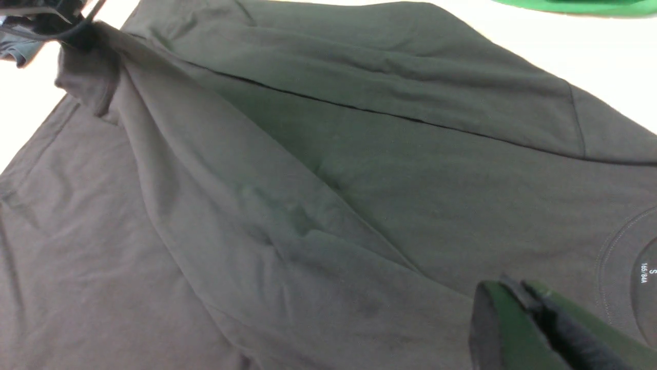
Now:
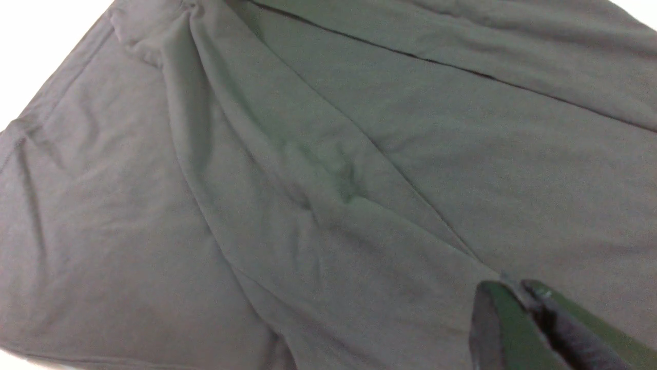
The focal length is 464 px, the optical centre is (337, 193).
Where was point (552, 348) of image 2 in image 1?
on the gripper
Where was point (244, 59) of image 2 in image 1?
[205, 119]
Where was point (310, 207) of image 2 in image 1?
[272, 243]
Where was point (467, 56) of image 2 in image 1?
[399, 104]
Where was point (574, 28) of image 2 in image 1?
[485, 75]
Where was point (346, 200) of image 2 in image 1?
[302, 234]
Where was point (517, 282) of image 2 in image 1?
on the gripper
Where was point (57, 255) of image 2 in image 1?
[35, 308]
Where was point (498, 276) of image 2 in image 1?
[440, 287]
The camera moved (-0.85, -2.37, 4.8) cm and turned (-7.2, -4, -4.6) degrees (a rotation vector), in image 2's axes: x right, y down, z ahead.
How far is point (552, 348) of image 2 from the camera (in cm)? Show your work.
Same point in image 1: it moves with the camera, so can't triangulate
Depth: about 8.7 cm
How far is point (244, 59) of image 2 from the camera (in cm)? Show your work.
Same point in image 1: (205, 119)
Lens distortion: small
Corrected for the turn = (205, 119) rotated by (7.2, 4, 4.6) degrees = (245, 50)
Shift in y = 50 - 59 = -9 px, too small to triangulate
Depth: about 45.4 cm
